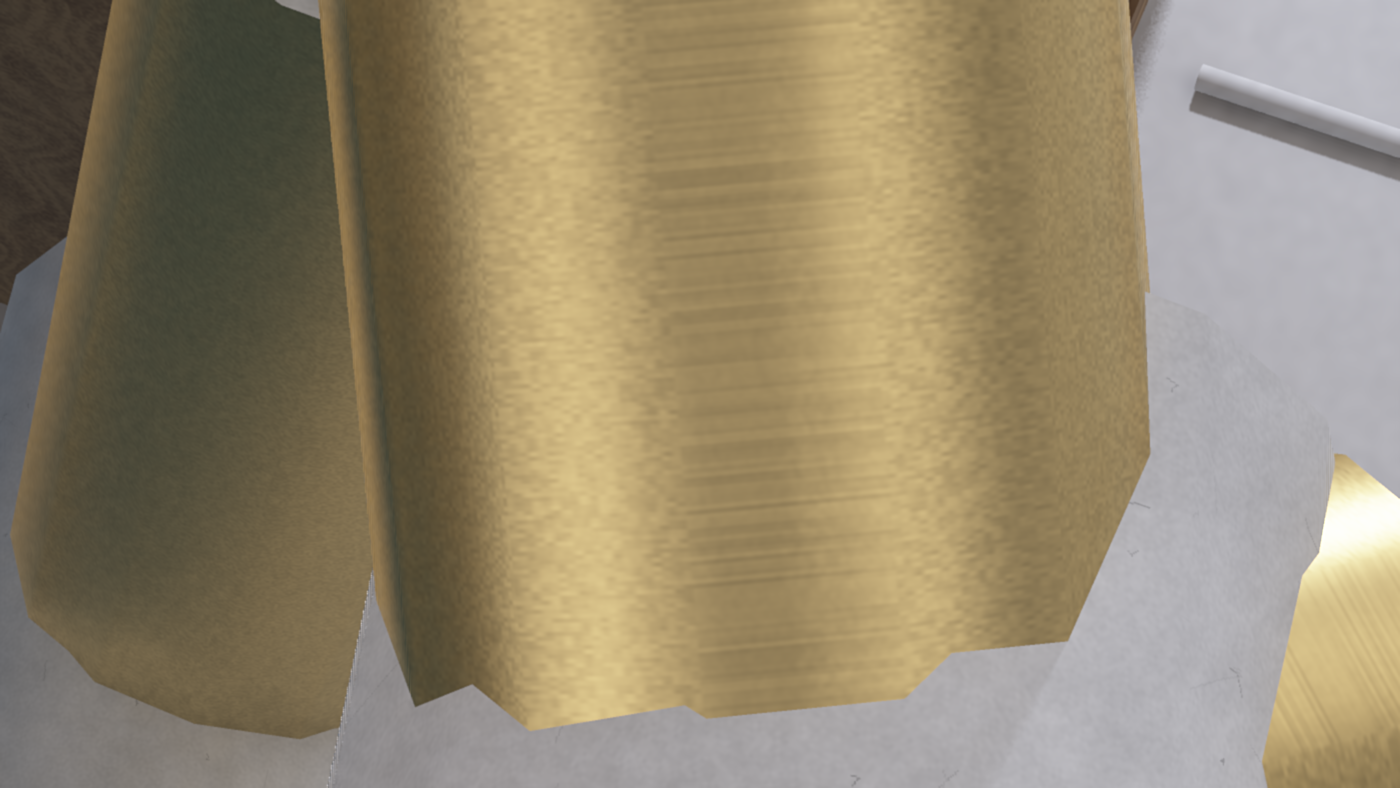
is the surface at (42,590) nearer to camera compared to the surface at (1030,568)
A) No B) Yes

A

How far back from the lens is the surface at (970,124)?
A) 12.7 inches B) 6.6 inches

A

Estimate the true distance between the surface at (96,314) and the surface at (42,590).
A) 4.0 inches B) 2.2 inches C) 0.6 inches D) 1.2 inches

A

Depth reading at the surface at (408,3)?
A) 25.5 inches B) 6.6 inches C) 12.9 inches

C

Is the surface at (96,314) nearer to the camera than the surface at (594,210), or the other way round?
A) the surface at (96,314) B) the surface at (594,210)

B

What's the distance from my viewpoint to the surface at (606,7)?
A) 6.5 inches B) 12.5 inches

B

